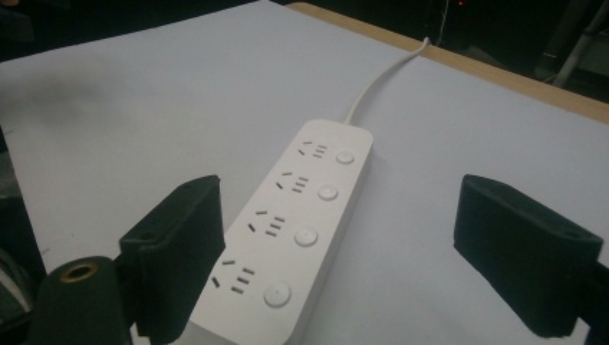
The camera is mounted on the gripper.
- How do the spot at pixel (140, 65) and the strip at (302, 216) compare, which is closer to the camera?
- The strip at (302, 216)
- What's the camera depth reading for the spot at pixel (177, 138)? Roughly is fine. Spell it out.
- Thirty-three centimetres
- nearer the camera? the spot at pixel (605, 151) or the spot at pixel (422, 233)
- The spot at pixel (422, 233)
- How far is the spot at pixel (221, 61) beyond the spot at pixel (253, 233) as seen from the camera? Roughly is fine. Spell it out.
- Twenty-six centimetres
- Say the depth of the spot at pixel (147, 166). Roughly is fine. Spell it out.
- Thirty centimetres
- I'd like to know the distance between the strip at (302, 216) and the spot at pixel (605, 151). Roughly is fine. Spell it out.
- Thirty-three centimetres
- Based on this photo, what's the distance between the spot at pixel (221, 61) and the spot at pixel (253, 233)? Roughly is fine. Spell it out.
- Thirty-four centimetres
